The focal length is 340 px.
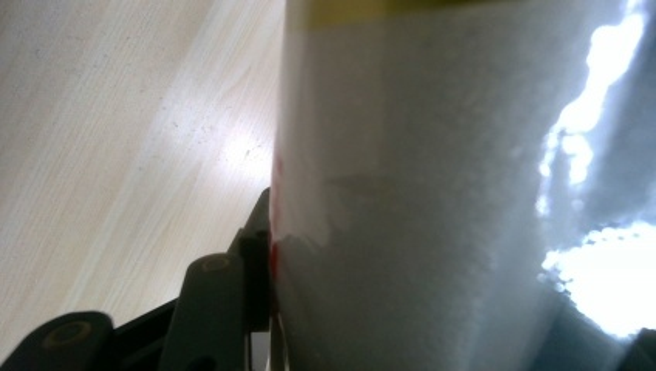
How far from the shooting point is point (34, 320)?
17.8 centimetres

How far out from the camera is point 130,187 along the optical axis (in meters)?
0.207

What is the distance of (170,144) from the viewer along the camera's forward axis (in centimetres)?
22.6

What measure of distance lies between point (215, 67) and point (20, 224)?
0.147m

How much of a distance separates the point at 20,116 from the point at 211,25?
12.3 cm

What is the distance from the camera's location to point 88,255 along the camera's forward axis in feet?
0.643

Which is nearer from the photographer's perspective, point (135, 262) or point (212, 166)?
point (135, 262)

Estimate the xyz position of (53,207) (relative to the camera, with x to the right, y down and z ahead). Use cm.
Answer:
(-13.4, 1.1, 16.4)

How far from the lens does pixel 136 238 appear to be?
0.231 metres

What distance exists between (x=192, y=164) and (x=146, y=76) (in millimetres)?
86

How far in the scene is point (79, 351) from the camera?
50 mm

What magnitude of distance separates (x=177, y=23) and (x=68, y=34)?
6.3 centimetres

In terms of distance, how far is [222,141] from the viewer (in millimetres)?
285

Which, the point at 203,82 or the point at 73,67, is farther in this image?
the point at 203,82

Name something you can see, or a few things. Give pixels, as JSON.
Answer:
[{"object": "bag", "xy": [432, 201]}]

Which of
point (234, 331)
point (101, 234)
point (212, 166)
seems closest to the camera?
point (234, 331)

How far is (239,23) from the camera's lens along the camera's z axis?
0.246 meters

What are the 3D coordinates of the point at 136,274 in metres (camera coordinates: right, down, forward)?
(-0.140, 0.066, 0.246)
